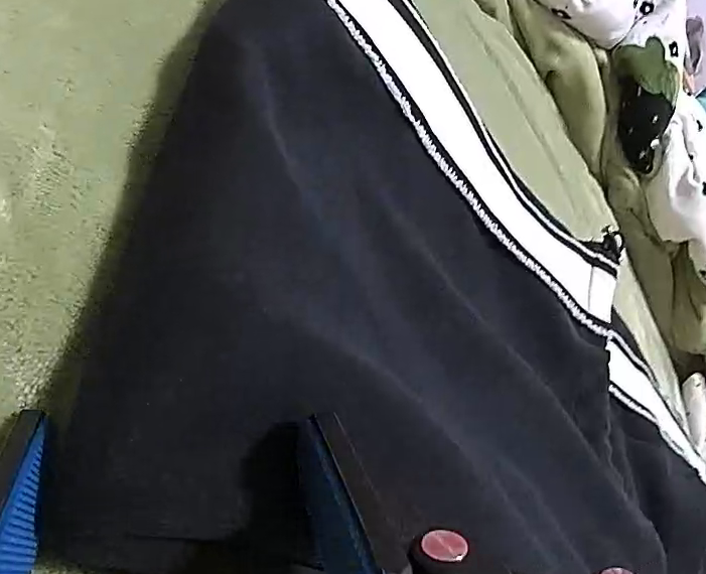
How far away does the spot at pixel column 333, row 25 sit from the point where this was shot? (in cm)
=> That's 20.5 cm.
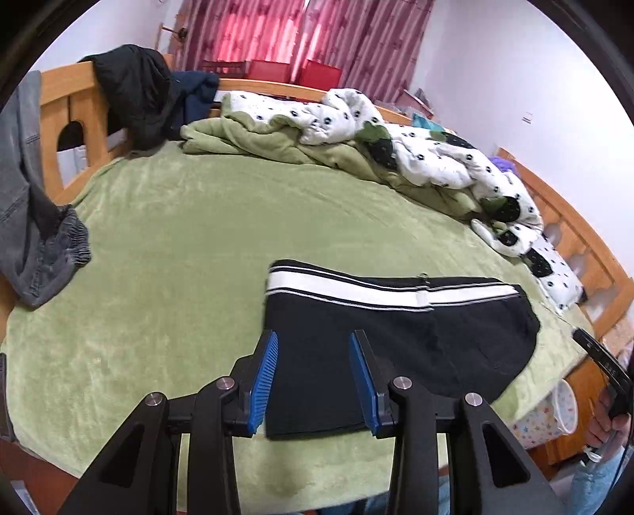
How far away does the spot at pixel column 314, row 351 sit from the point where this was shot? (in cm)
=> That's 30.5 cm.
